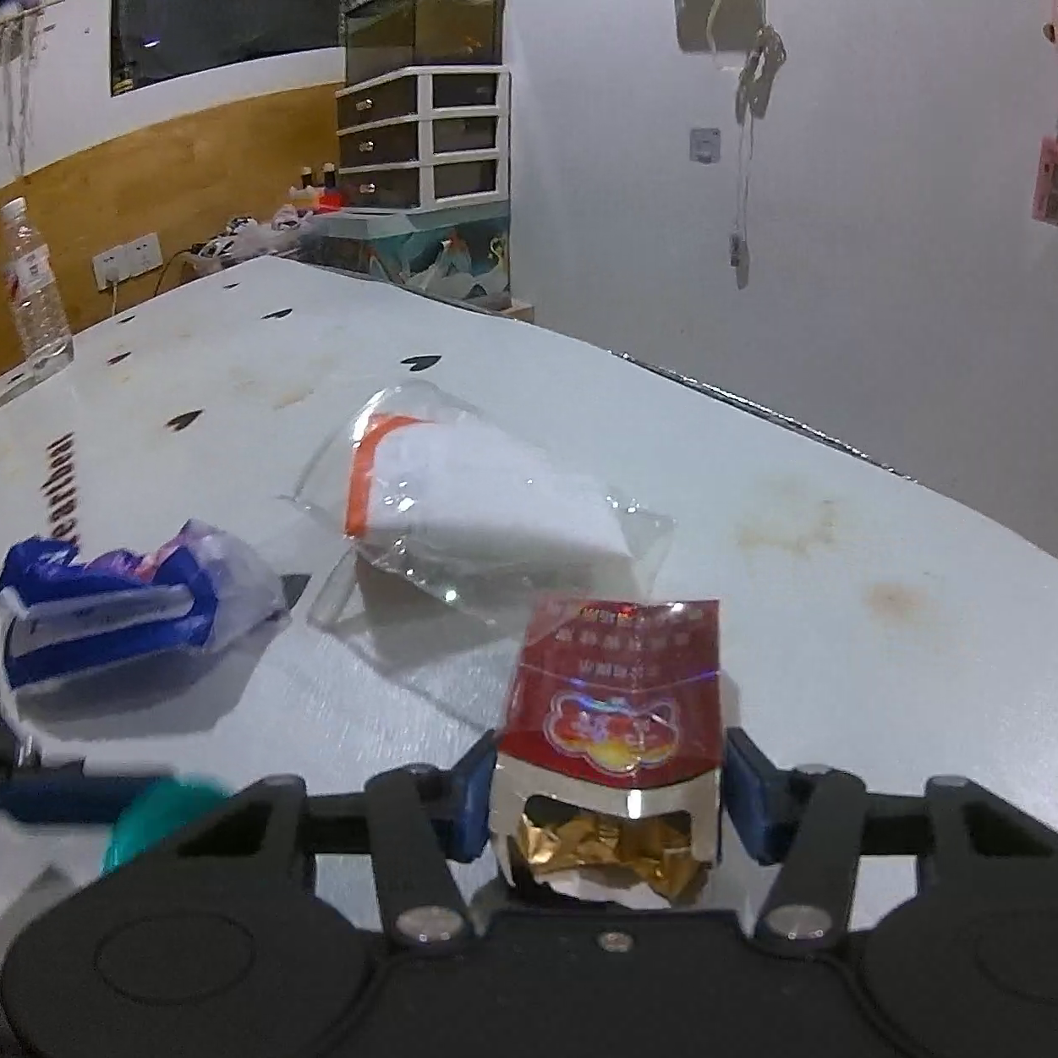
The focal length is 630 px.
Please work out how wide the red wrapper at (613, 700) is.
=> 0.045 m
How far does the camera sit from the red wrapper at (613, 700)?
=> 0.130 m
